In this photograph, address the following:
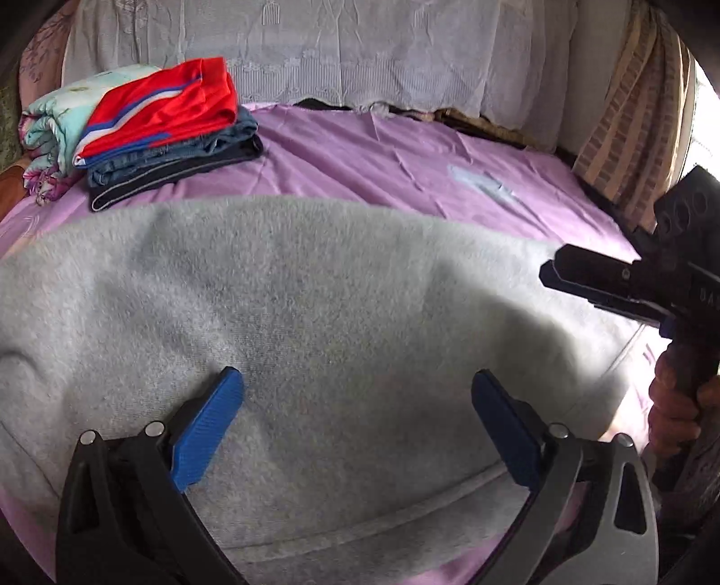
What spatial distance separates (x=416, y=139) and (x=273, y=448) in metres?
0.69

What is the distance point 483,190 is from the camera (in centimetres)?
45.0

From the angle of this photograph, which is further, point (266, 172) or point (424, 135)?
point (424, 135)

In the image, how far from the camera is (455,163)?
1.754 feet

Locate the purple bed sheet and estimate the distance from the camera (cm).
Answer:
[383,158], 45.2 cm

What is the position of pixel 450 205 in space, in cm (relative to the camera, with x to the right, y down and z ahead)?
(12.2, -11.8, 33.3)

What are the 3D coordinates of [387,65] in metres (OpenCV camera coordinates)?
(0.091, -0.693, 0.614)

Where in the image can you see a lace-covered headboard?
[315,45]

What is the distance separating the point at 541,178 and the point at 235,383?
33.79 inches

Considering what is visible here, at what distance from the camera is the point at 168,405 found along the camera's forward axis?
89 mm

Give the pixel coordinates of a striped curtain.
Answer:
(630, 113)

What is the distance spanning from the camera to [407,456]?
0.10 meters

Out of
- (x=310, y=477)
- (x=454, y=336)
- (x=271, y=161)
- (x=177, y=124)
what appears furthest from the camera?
(x=271, y=161)

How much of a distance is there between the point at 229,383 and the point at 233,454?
29 millimetres

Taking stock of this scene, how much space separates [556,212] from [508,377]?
0.55 m

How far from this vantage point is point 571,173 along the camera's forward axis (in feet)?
2.20

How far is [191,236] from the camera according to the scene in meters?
0.13

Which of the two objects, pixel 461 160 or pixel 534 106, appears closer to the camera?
pixel 461 160

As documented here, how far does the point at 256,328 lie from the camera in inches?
4.75

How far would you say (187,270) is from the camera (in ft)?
0.40
